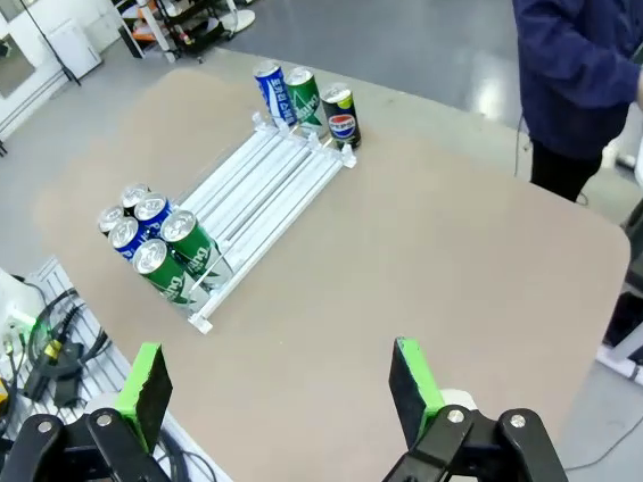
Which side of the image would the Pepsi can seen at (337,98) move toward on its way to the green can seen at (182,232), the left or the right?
left
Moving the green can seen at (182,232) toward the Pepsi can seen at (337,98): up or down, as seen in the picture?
up
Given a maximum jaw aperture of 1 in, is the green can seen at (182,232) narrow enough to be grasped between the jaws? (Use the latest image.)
No
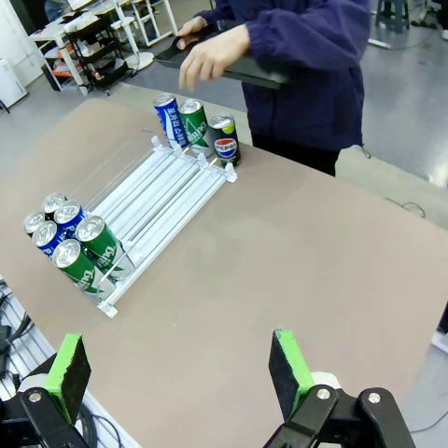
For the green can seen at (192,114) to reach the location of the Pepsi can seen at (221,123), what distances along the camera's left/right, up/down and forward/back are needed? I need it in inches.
2.2 right / 1.1 down / 1.1 back
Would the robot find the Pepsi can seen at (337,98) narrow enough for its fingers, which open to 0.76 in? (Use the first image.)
No
